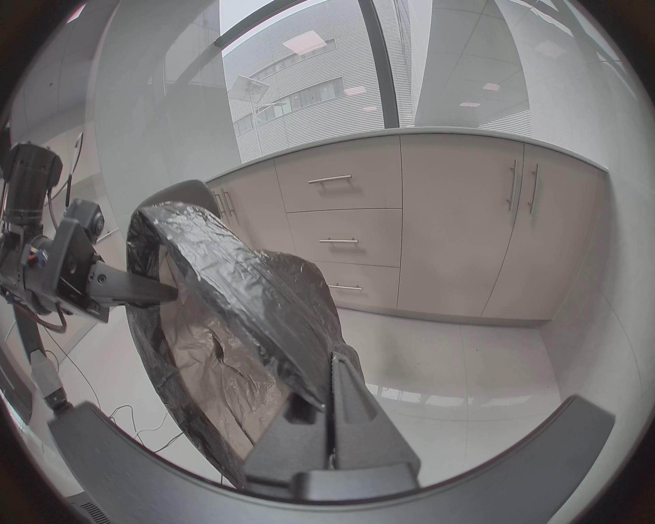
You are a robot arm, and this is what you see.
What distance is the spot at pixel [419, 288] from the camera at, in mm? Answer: Roughly 645 mm.
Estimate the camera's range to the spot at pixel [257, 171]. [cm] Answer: Roughly 64.7 cm.
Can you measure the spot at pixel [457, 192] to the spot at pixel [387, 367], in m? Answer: Roughly 0.672 m.
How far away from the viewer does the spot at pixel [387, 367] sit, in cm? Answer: Roughly 62.5 cm.
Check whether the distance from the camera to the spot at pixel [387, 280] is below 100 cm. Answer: Yes.
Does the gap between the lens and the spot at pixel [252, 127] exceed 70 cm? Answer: Yes.
